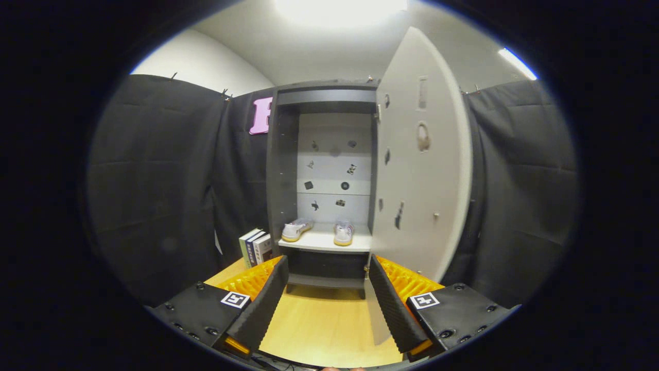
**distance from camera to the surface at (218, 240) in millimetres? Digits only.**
955

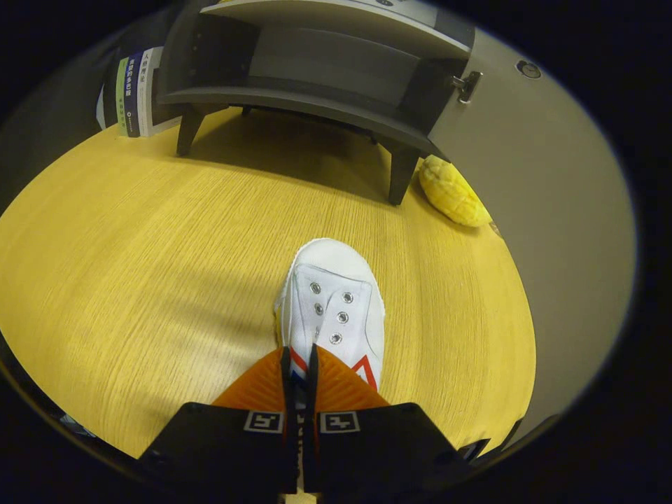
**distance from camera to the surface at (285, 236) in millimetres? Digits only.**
224

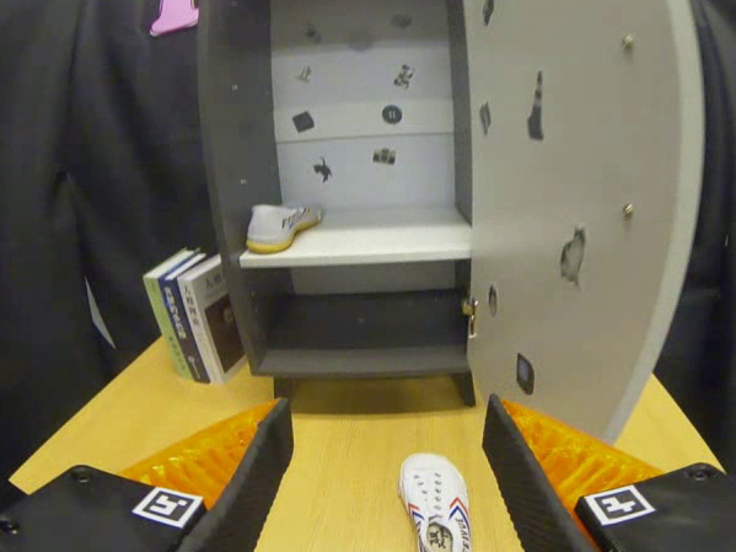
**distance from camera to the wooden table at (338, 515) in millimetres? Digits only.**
429

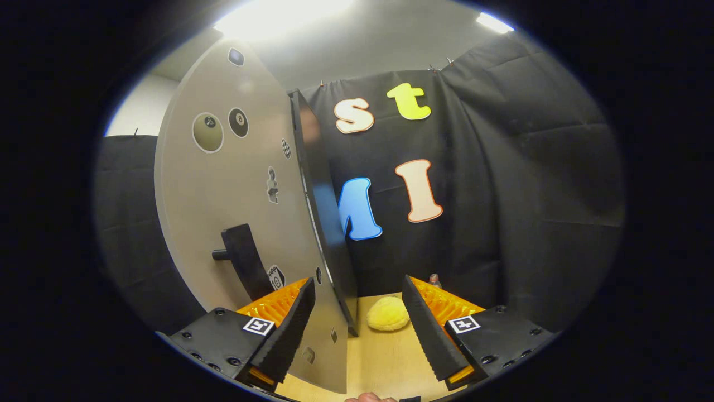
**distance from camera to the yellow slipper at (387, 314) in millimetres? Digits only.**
539

